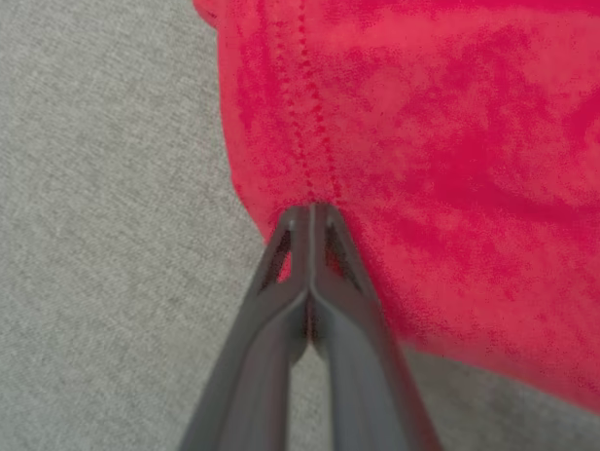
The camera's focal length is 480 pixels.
For this image, determine the depth of the point at column 155, row 97. Answer in cm. Answer: 14.4 centimeters
What's the z-distance of the point at column 292, row 319 from the camera? Answer in cm. Answer: 7.8 centimeters
Which is nearest the camera out of the point at column 91, row 139 and the point at column 415, row 252? Answer: the point at column 415, row 252
I'd like the distance from the camera to the point at column 541, row 396. Answer in cm. Answer: 10.3 centimeters
Quick one: depth of the point at column 110, row 205? Answer in cm. Answer: 14.4 centimeters
I want to know how far the point at column 134, row 310 is from the camera. Answer in cm. Answer: 13.8 centimeters
need distance the point at column 134, row 310 to the point at column 541, row 396
Answer in cm. Answer: 10.3 centimeters
